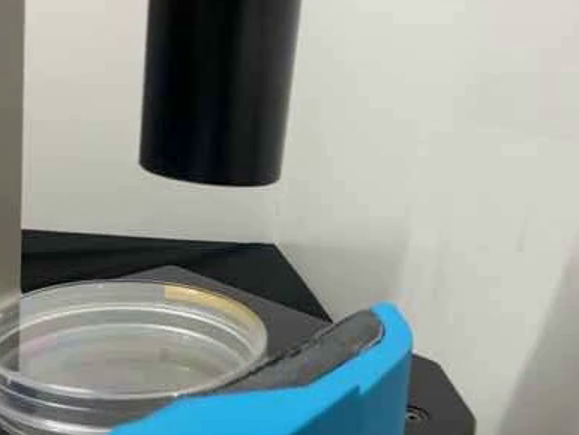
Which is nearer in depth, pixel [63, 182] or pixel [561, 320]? Pixel [561, 320]
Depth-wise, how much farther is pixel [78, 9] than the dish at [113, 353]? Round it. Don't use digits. Forty-nine centimetres
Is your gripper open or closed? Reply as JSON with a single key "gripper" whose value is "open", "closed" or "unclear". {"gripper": "unclear"}
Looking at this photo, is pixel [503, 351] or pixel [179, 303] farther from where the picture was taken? Pixel [503, 351]
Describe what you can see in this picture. A clear round dish sits on a dark platform next to a blue part with a dark grey pad, with a black cylinder hanging above and a pale wall behind.
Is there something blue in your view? Yes, there is.
